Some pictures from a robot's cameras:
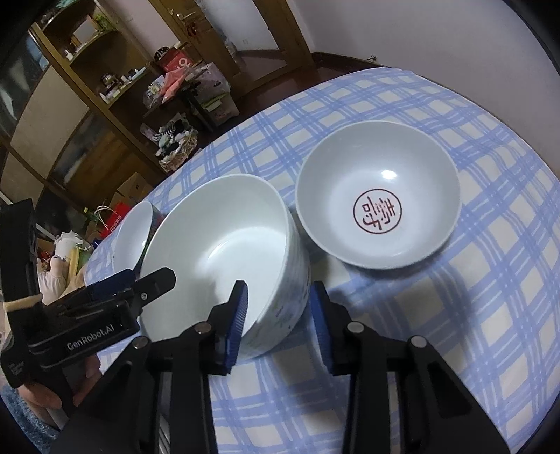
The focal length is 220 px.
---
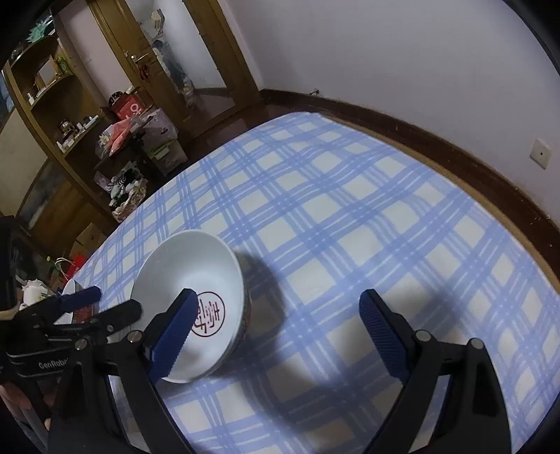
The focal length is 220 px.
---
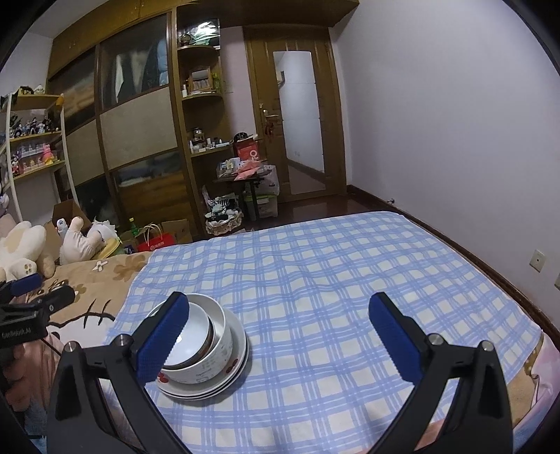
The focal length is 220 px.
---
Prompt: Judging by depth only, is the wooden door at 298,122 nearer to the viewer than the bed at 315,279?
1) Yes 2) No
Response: 2

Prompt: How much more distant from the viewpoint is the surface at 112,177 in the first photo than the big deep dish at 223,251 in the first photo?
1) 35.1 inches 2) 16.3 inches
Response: 1

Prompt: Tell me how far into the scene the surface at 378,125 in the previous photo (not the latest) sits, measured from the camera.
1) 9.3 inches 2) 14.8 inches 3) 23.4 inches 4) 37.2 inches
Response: 4

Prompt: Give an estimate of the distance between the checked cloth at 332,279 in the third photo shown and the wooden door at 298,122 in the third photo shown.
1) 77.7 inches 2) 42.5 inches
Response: 1

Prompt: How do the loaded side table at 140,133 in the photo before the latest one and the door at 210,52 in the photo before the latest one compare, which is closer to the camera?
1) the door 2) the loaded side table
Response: 2

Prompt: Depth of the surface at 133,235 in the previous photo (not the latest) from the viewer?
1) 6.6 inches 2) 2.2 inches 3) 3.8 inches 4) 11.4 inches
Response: 4

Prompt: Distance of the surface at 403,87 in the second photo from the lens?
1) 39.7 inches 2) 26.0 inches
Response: 2

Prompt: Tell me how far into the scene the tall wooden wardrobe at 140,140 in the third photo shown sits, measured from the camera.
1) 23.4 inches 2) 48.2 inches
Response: 2

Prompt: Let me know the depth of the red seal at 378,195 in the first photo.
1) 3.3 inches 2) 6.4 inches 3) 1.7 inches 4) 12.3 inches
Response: 2

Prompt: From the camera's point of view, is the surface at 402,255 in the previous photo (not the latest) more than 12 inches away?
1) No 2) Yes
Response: 1

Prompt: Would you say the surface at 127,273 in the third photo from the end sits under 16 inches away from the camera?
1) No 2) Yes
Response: 2

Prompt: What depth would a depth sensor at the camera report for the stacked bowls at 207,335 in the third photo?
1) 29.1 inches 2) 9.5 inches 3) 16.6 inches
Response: 2

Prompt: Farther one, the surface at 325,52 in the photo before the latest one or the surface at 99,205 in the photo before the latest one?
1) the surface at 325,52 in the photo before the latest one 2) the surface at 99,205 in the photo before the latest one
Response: 2

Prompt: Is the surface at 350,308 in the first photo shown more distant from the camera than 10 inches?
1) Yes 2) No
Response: 2

